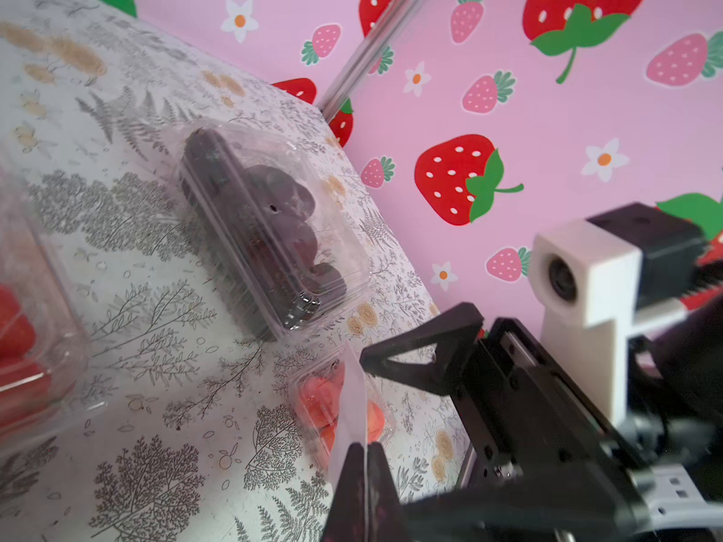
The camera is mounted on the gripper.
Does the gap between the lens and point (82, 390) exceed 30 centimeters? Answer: No
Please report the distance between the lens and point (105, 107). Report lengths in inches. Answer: About 12.0 inches
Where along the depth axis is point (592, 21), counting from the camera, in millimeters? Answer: About 493 millimeters
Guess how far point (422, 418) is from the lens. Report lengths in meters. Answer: About 0.393 meters
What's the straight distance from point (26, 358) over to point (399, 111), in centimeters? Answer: About 69.6 centimeters
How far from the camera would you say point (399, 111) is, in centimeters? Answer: About 68.6 centimeters
